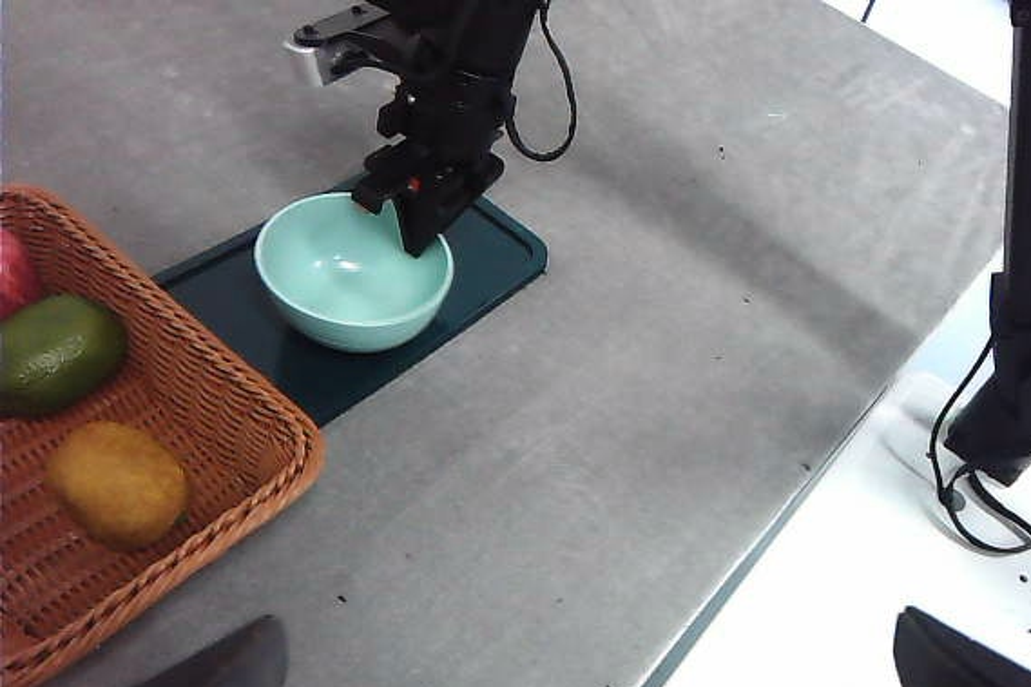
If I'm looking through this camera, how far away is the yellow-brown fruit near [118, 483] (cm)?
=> 41.5
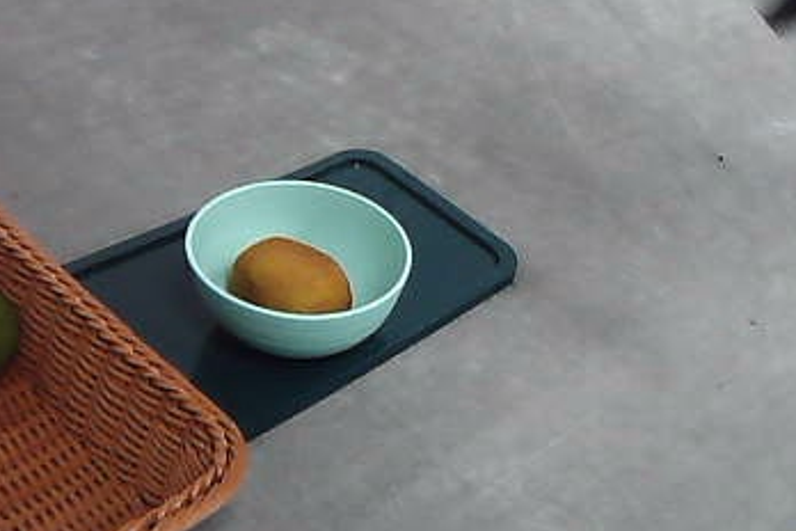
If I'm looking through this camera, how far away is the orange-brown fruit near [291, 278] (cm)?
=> 57.0
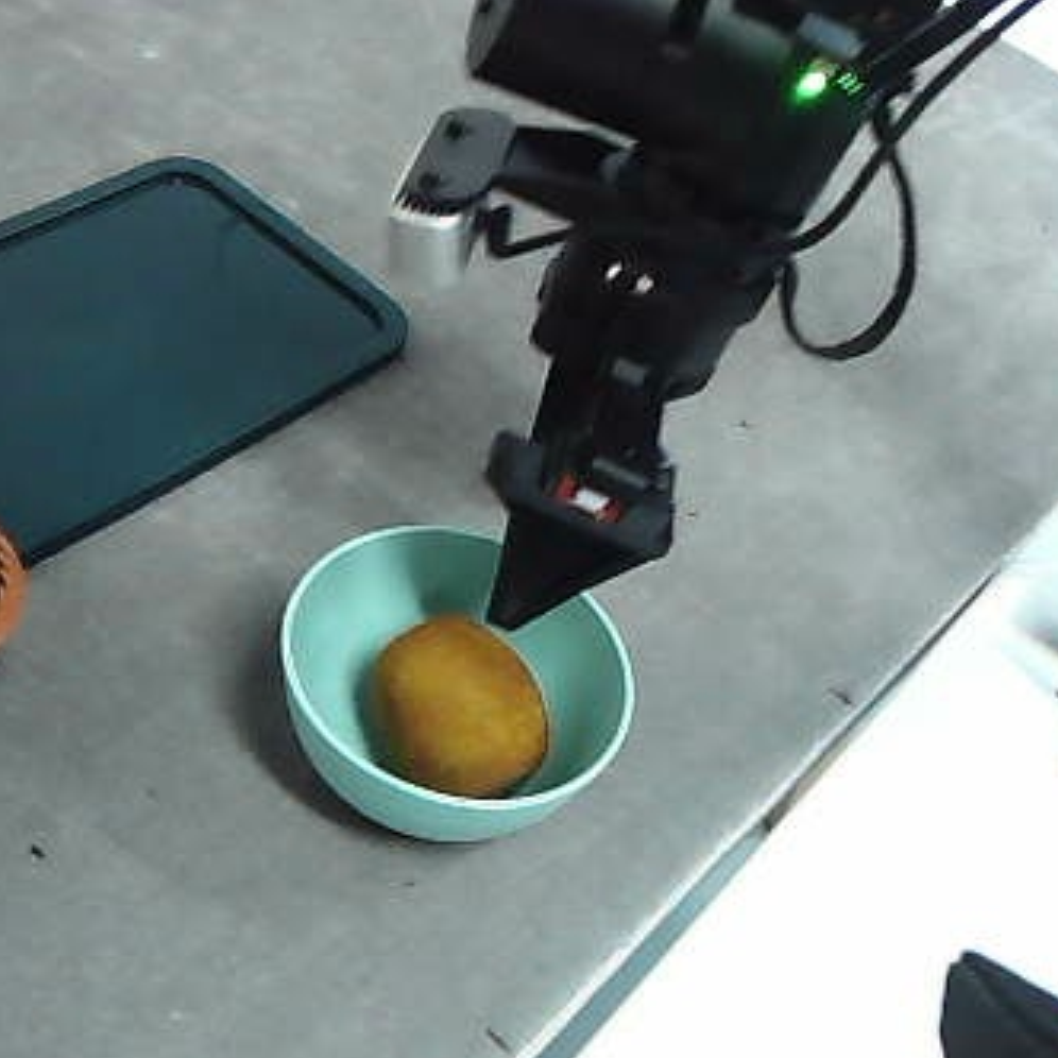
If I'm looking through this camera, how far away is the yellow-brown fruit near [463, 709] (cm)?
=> 48.1
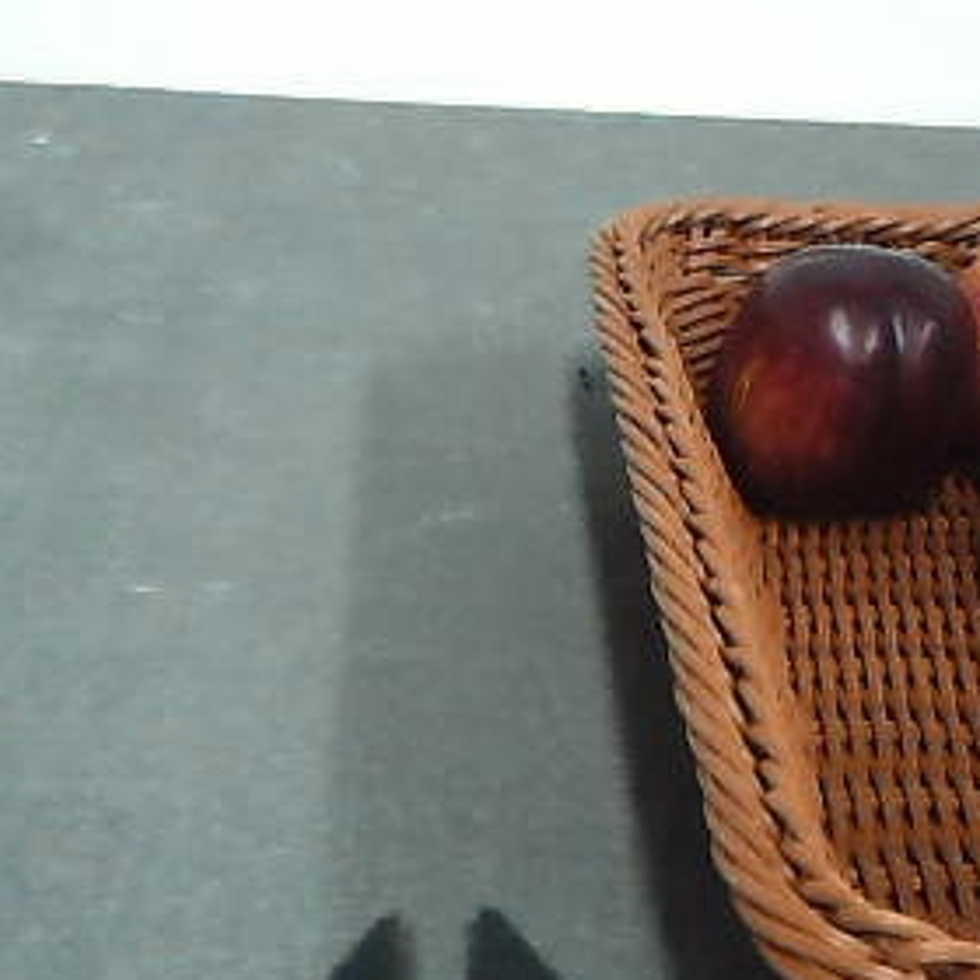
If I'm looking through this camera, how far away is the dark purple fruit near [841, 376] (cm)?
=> 36.3
